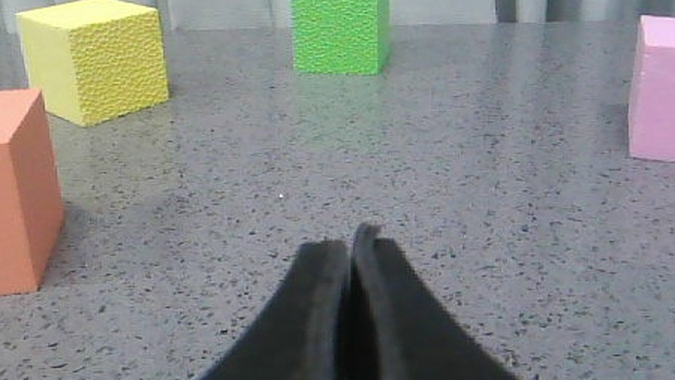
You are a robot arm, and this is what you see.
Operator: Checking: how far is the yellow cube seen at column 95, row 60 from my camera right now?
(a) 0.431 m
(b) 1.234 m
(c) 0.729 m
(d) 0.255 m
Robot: (a)
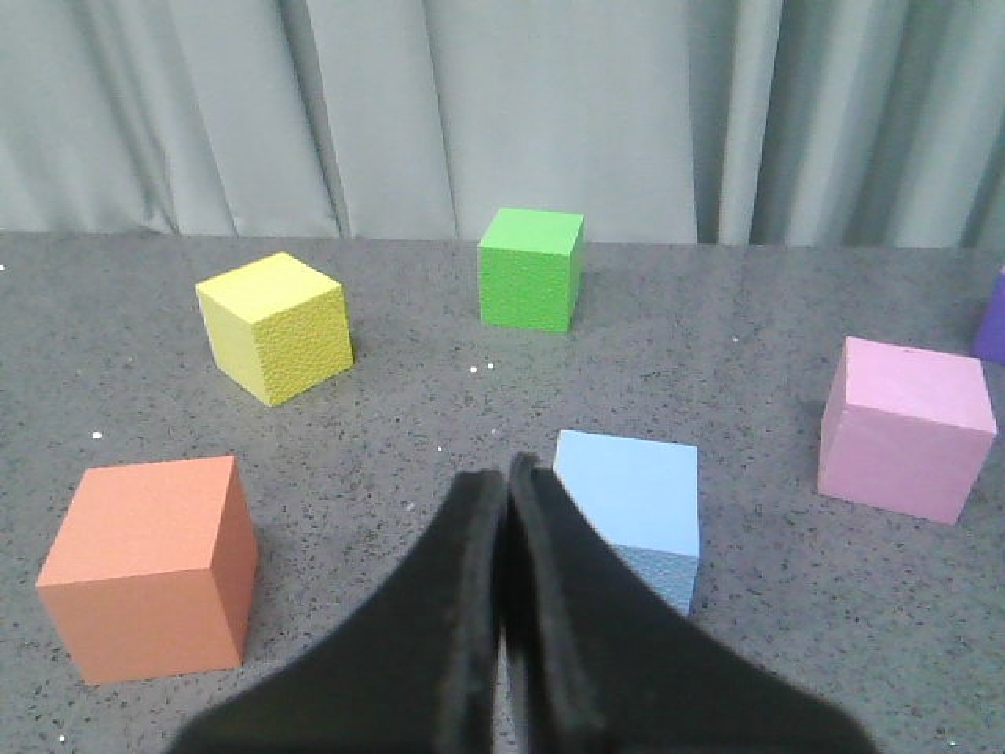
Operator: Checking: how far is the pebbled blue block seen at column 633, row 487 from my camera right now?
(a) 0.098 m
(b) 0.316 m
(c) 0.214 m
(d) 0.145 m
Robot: (b)
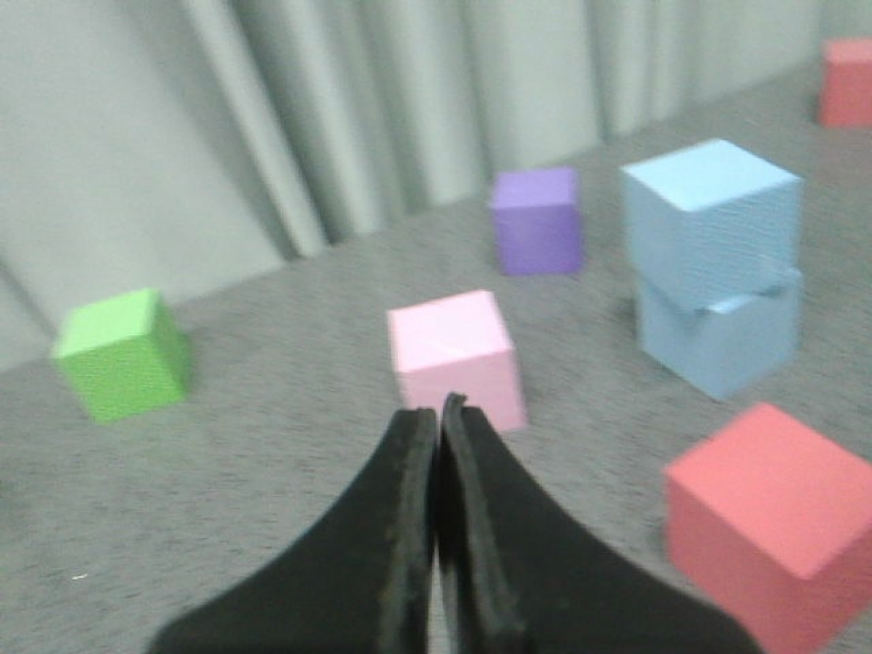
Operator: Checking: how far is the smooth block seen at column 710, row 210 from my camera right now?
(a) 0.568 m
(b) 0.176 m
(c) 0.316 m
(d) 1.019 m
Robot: (c)
